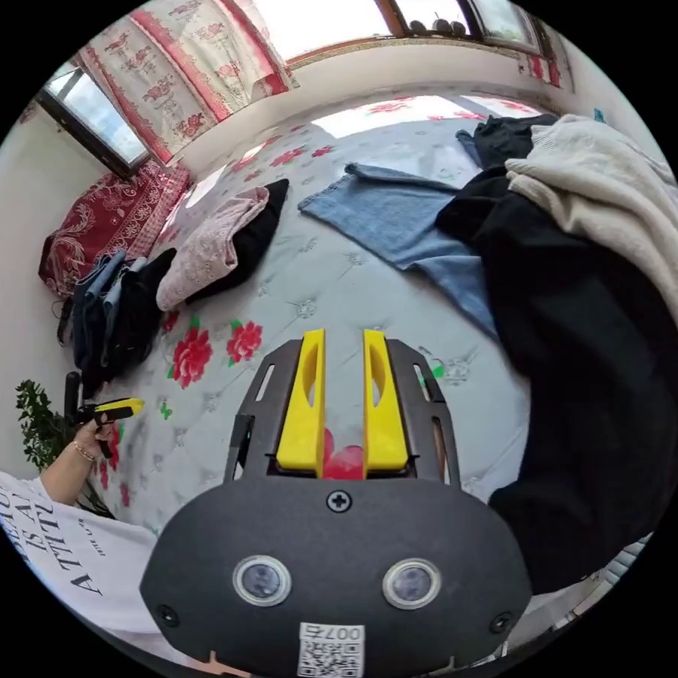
### As seen in the photo, which lies farther from the camera: pixel 449,259 or pixel 399,166? Use a full sentence.
From the camera's viewpoint, the farther of pixel 449,259 and pixel 399,166 is pixel 399,166.

### how far away is pixel 355,443 from the camera in this shot
Use a full sentence.
Along the camera's viewing axis, pixel 355,443 is 22 centimeters out.

### Estimate the camera's range to pixel 189,194. Use a full sentence.
The camera is separated from pixel 189,194 by 88 centimeters.

### What's the depth of pixel 282,455 in this frame? Use a full sentence.
The estimated depth of pixel 282,455 from the camera is 6 centimeters.

